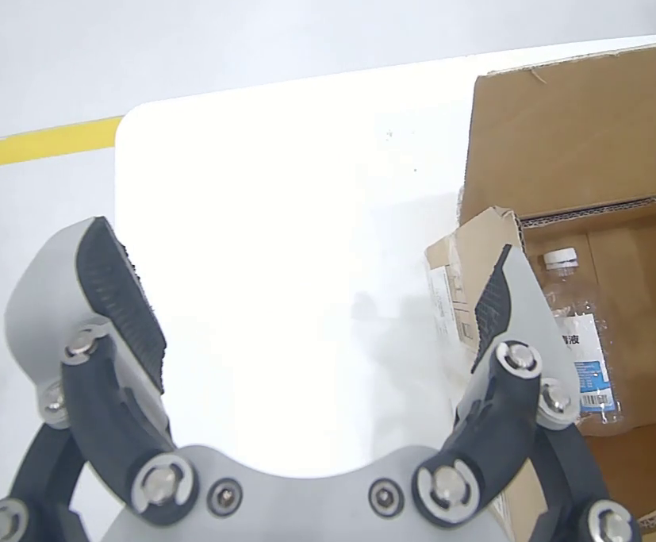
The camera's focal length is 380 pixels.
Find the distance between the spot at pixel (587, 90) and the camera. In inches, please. around 8.2 in
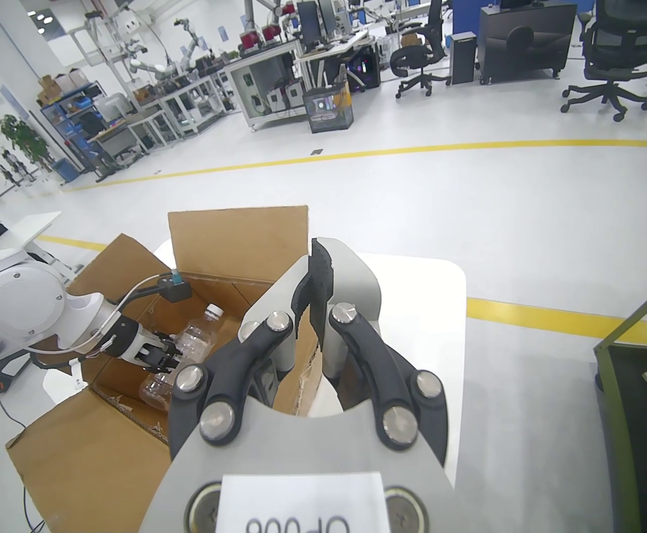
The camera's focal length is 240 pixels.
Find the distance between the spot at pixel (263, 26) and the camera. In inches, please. around 124.5 in
